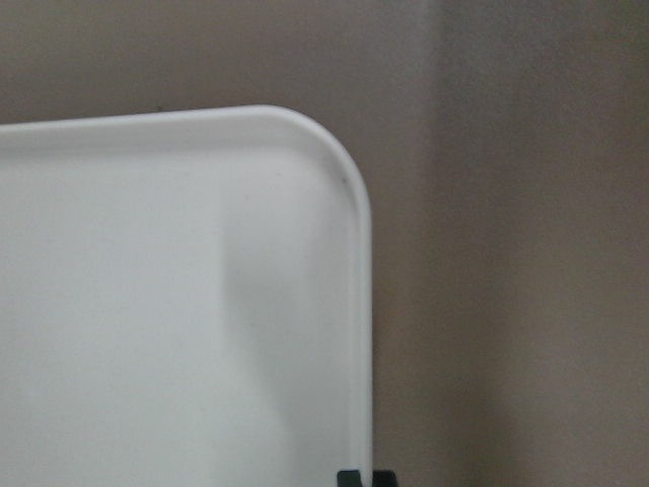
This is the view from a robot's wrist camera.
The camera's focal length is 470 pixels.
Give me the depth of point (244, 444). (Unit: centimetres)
20.4 cm
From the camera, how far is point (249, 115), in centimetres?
21.1 cm
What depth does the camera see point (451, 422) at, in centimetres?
25.7 cm
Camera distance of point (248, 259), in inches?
8.0 in
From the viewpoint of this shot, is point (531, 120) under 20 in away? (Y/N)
Y
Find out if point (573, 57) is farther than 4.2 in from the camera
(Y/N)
Y
